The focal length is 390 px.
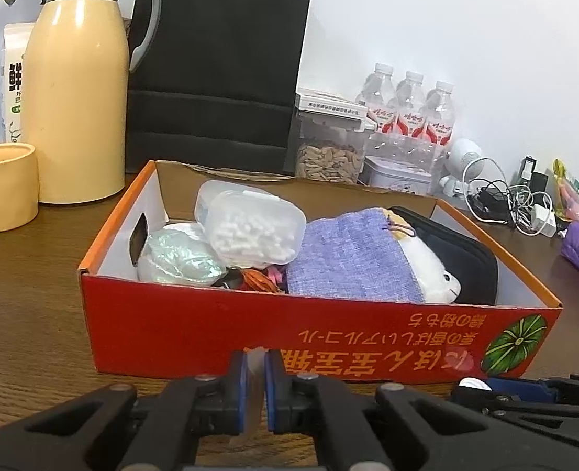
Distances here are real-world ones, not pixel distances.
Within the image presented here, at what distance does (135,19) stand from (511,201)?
0.753m

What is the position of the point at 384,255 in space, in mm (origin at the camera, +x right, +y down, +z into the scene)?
(73, 15, 293)

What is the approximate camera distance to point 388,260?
0.953 ft

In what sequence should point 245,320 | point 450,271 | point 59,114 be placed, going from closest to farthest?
point 245,320, point 450,271, point 59,114

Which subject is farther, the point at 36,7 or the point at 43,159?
the point at 36,7

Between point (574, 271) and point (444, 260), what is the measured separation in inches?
17.00

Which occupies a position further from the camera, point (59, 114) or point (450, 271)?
point (59, 114)

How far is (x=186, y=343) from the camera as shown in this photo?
7.85 inches

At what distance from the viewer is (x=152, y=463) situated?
56mm

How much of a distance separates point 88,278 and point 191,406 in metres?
0.122

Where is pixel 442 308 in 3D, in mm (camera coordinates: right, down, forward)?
(89, 41, 213)

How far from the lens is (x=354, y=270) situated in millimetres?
293

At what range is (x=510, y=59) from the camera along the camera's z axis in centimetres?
66.9

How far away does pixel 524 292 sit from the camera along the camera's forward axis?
0.932 feet

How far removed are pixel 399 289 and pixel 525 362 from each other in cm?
12.7

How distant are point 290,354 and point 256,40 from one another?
0.458 m

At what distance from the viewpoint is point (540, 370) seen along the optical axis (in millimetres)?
283

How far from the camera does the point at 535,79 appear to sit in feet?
2.266

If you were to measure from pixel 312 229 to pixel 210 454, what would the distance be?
199 millimetres

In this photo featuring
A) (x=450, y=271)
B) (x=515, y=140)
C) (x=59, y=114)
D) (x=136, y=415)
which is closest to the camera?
(x=136, y=415)

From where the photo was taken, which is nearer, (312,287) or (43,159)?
(312,287)

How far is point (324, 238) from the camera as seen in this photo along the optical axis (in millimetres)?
316

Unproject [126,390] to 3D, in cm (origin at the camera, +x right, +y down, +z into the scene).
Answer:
(-4.0, 3.8, 8.4)
